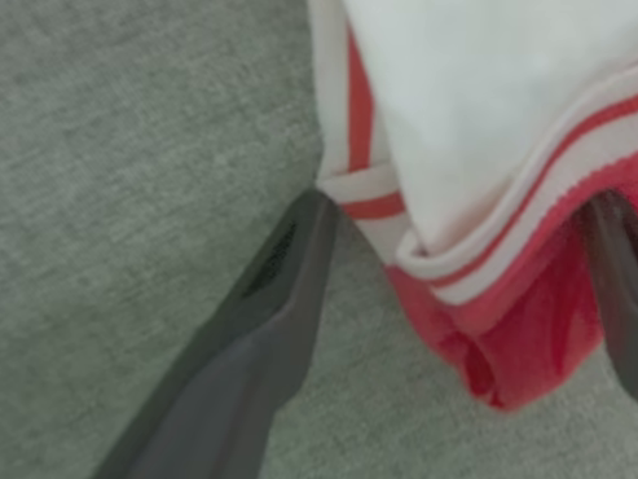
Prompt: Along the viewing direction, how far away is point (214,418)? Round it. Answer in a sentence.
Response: Looking through the camera, point (214,418) is about 7 centimeters away.

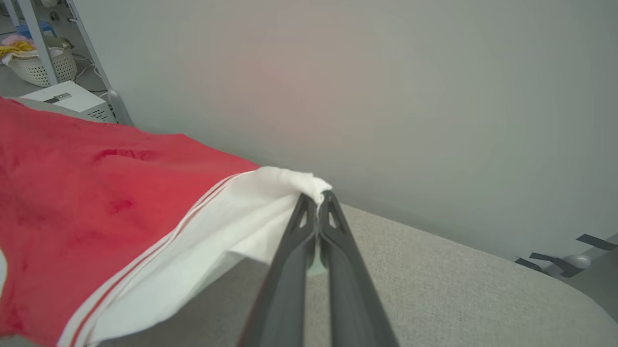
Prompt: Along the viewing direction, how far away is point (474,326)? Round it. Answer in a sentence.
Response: Looking through the camera, point (474,326) is about 22 centimeters away.

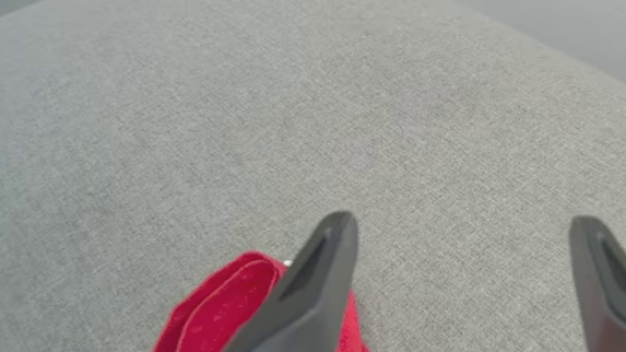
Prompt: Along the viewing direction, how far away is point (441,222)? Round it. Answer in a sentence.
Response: Looking through the camera, point (441,222) is about 27 centimeters away.

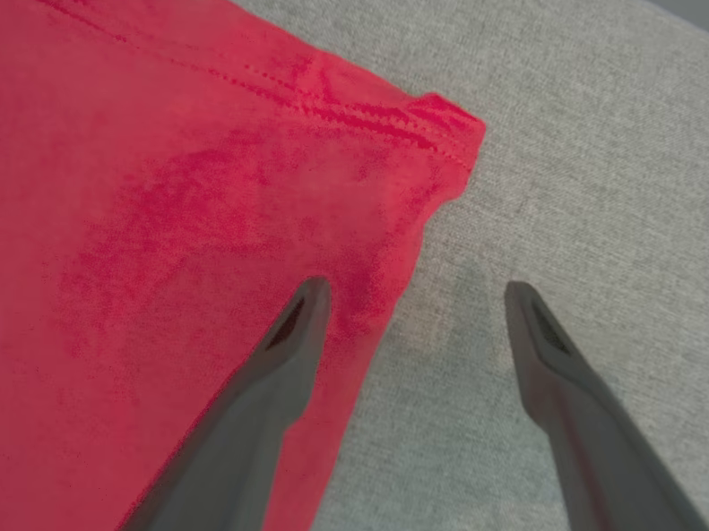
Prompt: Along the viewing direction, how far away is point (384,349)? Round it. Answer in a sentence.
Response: Looking through the camera, point (384,349) is about 15 centimeters away.

